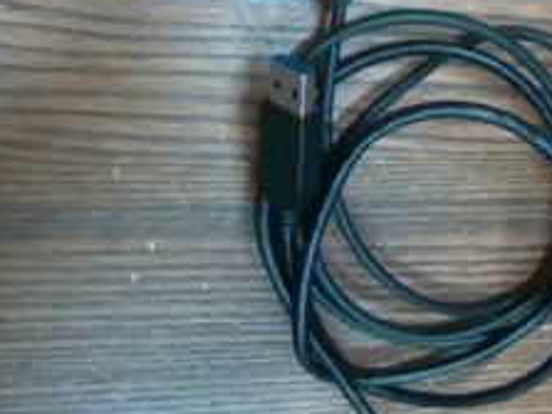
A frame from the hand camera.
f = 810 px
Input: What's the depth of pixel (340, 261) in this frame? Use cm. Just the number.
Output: 24.2
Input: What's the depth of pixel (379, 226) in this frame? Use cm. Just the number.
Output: 24.1
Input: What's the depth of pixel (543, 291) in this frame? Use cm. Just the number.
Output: 24.5
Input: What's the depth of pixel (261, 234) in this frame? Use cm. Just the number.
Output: 22.6
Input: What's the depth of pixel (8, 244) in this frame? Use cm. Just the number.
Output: 22.8
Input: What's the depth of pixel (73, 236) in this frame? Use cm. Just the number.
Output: 23.0
